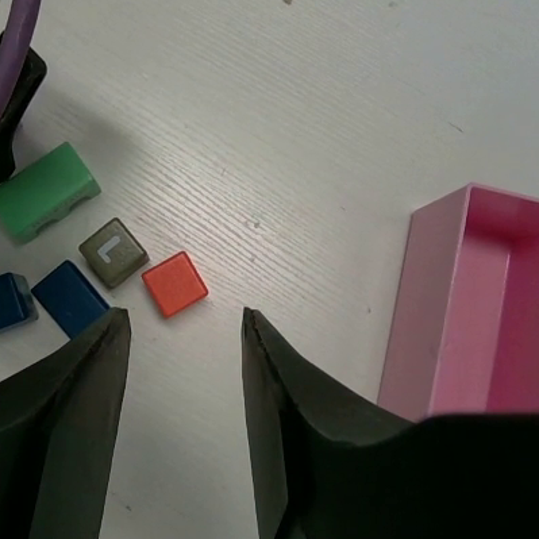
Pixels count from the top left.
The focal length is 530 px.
[request] What would you say the width of the red block is? A rough figure will do. Don't use digits.
[reply] Three centimetres.
[request] In this picture, how far from the camera is the pink tray? A rough figure will do. Don't use digits.
[reply] Thirty-four centimetres.
[request] Depth reading at the red block? A rough figure will do. Don't use digits.
[reply] Thirty-one centimetres.
[request] In the actual world, the pink tray at (486, 319) is how far from the red block at (174, 283)? A rough figure will do. Don't use digits.
[reply] Twenty-one centimetres.
